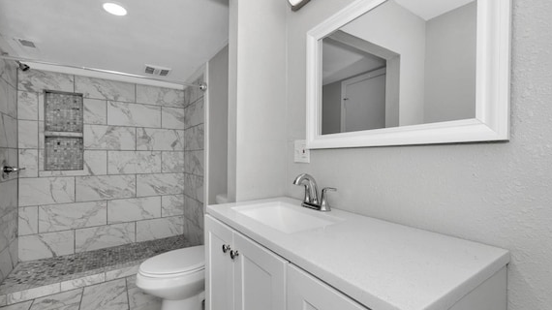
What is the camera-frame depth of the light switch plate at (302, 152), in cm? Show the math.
Edge pixels: (301, 139), (301, 162)
True size across the view ≈ 13.8 cm
Size in the image = 162 − 139 = 23 px
Focal length ≈ 230 px
Depth = focal length × true size ÷ size in the image = 230 × 13.8 ÷ 23 = 138.0 cm
